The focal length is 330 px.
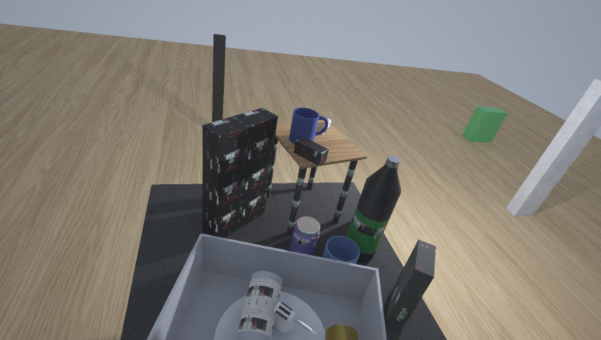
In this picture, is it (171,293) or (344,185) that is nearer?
(171,293)

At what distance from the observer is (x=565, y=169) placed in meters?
2.19

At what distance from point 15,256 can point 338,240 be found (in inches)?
59.44

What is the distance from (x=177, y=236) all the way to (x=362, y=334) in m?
0.51

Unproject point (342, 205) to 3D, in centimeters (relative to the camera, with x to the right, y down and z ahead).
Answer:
(12.4, 10.3, 95.7)

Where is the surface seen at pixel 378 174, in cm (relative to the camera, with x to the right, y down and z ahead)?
(18.3, 1.1, 76.5)

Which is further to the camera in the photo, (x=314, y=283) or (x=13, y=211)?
(x=13, y=211)

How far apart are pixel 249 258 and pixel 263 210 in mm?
243

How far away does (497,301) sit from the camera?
170.7 centimetres

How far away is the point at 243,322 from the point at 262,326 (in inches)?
1.51

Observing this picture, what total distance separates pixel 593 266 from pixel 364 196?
7.187ft

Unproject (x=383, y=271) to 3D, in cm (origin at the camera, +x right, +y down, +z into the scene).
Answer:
(22.3, 27.2, 87.5)

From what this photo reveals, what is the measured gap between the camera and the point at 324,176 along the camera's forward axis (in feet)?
7.84

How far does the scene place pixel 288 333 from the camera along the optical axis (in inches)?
26.91

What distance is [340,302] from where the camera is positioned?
772 millimetres

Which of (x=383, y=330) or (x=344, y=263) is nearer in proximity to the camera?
(x=383, y=330)

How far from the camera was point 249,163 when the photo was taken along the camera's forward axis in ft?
2.65

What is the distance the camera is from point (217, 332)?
64.4 centimetres

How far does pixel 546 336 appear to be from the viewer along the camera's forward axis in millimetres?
1583

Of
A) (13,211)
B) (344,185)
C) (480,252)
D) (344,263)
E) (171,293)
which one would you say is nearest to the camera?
(171,293)

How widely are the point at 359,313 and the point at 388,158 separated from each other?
365 millimetres

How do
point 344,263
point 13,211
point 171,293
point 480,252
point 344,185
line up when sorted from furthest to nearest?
point 480,252, point 13,211, point 344,185, point 344,263, point 171,293

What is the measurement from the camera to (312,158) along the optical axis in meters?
0.79
